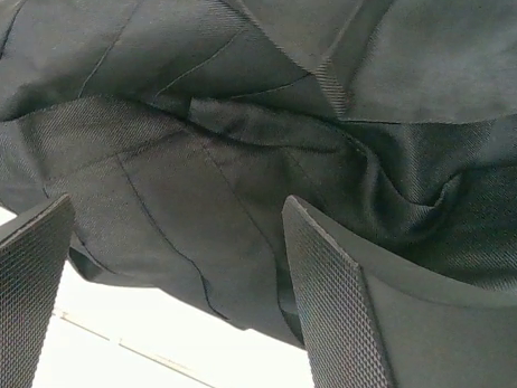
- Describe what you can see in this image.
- A close-up view shows dark, crumpled cloth with stitched seams and folds, lying over a bright white surface. Two dark gripper fingers with textured pads come in from the lower left and lower right.
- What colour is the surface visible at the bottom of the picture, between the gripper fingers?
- The surface there is white.
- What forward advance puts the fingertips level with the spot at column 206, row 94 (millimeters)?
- About 67 mm along the axis.
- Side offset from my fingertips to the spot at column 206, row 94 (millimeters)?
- My estimate is 11 mm right.
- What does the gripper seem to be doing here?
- Handling or folding dark cloth
